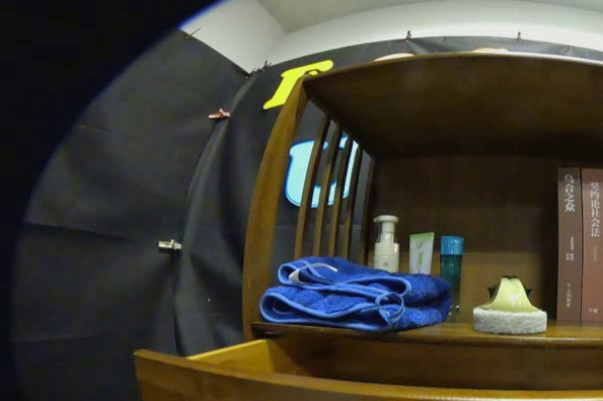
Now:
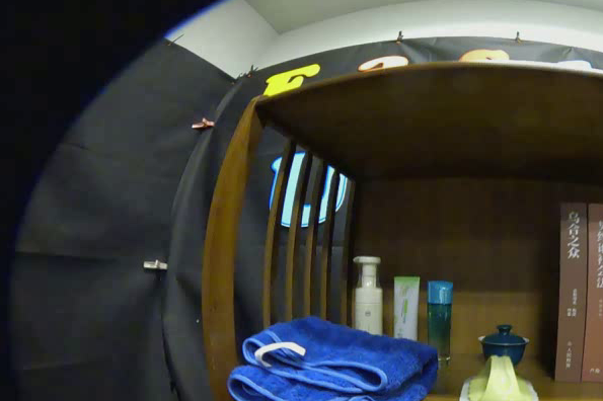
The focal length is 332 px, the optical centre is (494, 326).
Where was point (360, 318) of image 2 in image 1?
[379, 267]
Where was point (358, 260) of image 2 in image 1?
[378, 220]
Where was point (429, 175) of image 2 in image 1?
[441, 152]
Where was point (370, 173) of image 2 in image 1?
[389, 150]
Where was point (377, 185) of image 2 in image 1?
[394, 162]
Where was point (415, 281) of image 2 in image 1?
[429, 235]
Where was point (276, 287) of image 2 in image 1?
[308, 231]
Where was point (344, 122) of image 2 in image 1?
[375, 98]
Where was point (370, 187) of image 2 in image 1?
[388, 164]
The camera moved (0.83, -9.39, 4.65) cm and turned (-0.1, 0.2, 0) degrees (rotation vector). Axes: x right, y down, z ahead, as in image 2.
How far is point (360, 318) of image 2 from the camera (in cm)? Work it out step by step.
In image 1: (379, 267)
Lens distortion: too large to triangulate
Estimated depth ≈ 46.7 cm
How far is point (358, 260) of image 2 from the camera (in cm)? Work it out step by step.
In image 1: (378, 220)
Lens distortion: too large to triangulate
Estimated depth ≈ 46.8 cm
